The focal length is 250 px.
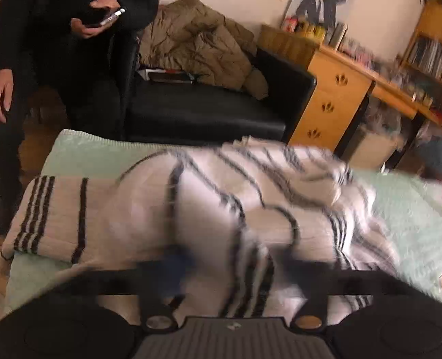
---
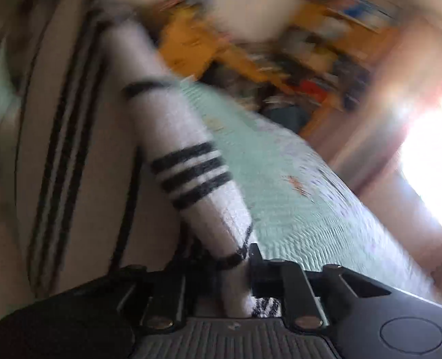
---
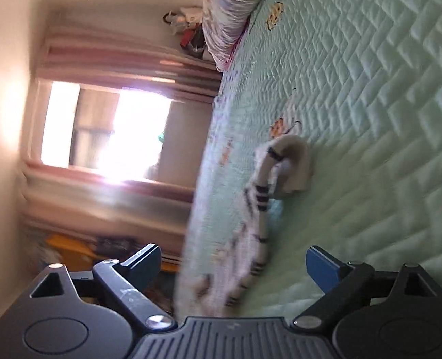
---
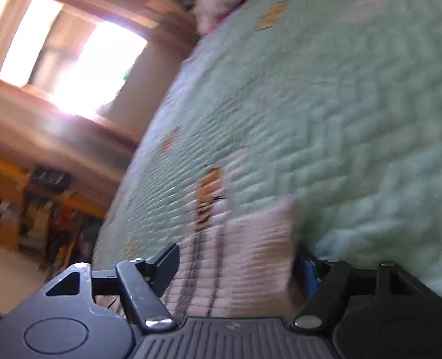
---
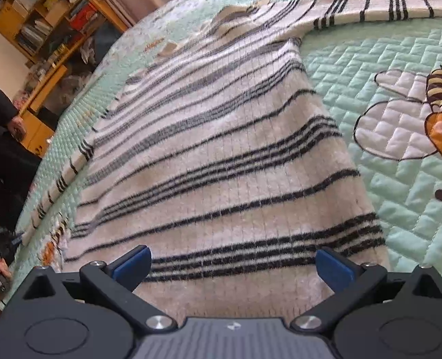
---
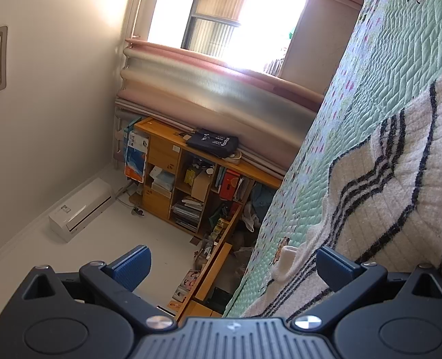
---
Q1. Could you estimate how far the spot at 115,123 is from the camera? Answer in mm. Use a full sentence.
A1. In camera coordinates, the spot at 115,123 has a depth of 2706 millimeters.

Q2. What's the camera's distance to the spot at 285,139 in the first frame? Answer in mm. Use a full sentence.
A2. The spot at 285,139 in the first frame appears at a camera distance of 979 millimeters.

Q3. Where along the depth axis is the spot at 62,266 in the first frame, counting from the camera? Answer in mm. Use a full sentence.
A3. Relative to the camera, the spot at 62,266 in the first frame sits at a depth of 169 millimeters.

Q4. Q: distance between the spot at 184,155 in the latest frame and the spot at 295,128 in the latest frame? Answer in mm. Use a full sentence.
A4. Measured in 3D, the distance from the spot at 184,155 in the latest frame to the spot at 295,128 in the latest frame is 981 millimeters.

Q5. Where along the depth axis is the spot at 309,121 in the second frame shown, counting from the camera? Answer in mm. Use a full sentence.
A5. The distance from the camera to the spot at 309,121 in the second frame shown is 2219 millimeters.

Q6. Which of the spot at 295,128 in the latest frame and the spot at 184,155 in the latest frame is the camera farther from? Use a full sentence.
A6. Of the spot at 295,128 in the latest frame and the spot at 184,155 in the latest frame, the more remote from the camera is the spot at 184,155 in the latest frame.

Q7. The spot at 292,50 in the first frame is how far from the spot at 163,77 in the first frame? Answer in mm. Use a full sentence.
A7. The Euclidean distance from the spot at 163,77 in the first frame to the spot at 292,50 in the first frame measures 610 millimeters.

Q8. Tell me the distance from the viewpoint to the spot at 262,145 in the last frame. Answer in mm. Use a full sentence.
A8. The spot at 262,145 in the last frame sits 2101 millimeters from the camera.

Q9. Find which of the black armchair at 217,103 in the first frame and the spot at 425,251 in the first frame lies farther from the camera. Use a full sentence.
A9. Comparing how far the black armchair at 217,103 in the first frame and the spot at 425,251 in the first frame are from the camera, the farther is the black armchair at 217,103 in the first frame.

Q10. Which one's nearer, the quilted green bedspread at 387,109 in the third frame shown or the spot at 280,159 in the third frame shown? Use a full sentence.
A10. Of the spot at 280,159 in the third frame shown and the quilted green bedspread at 387,109 in the third frame shown, the one nearer the lens is the quilted green bedspread at 387,109 in the third frame shown.

